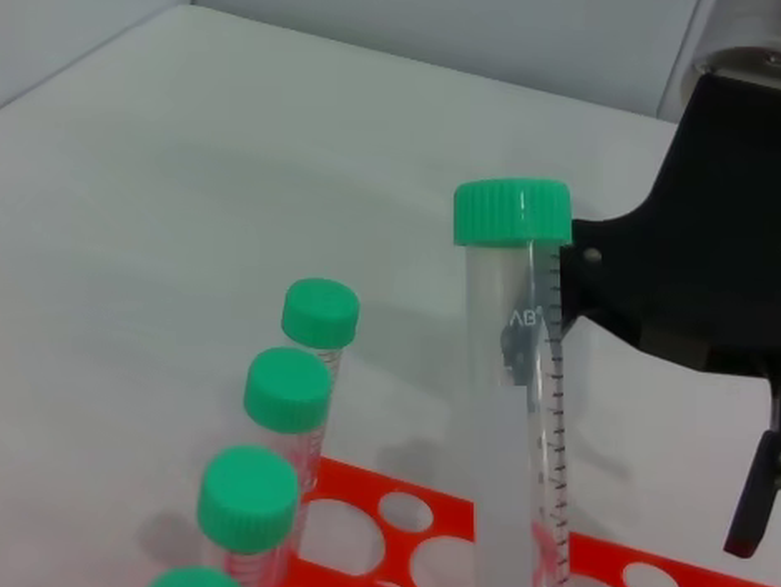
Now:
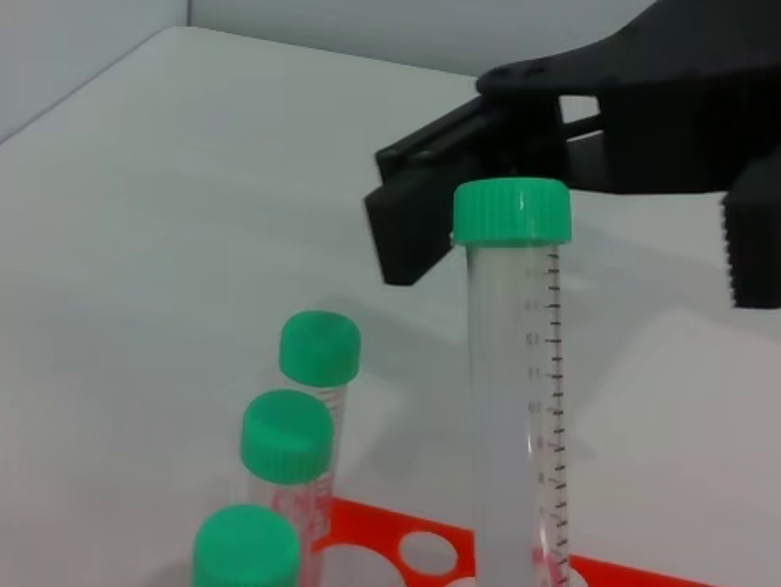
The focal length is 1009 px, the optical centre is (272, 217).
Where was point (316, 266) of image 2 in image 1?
[309, 245]
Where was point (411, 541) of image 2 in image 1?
[390, 500]
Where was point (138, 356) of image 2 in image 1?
[134, 319]
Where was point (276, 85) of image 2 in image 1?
[277, 68]
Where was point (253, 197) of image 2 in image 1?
[250, 175]
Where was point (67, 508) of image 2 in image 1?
[62, 455]
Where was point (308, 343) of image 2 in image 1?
[310, 307]
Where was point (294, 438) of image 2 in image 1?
[296, 390]
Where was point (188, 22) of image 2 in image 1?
[193, 1]
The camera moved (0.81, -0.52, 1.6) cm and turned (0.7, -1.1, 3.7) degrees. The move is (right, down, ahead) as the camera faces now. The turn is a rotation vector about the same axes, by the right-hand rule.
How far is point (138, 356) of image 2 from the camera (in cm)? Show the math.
Match in image 1: (134, 319)
Lens distortion: small
With the camera's turn undone = (134, 319) rotated by (-0.7, 1.1, -3.7) degrees = (161, 339)
Parallax in x = 161 - 138 = 23 px
Pixels from centre = 161 - 272 = -111 px
Depth = (focal length × move right - pixels from centre × move ahead) / parallax = (1009 × 0.81 - (-111) × 1.6) / 23 = (817.29 - (-177.6)) / 23 = 994.89 / 23 = 43.3 cm
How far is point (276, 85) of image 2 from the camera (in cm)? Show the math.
Match in image 1: (277, 68)
Lens distortion: small
With the camera's turn undone = (277, 68) rotated by (-0.7, 1.1, -3.7) degrees = (287, 80)
Parallax in x = 287 - 276 = 11 px
Pixels from centre = 287 - 272 = 15 px
Depth = (focal length × move right - pixels from centre × move ahead) / parallax = (1009 × 0.81 - 15 × 1.6) / 11 = (817.29 - 24) / 11 = 793.29 / 11 = 72.1 cm
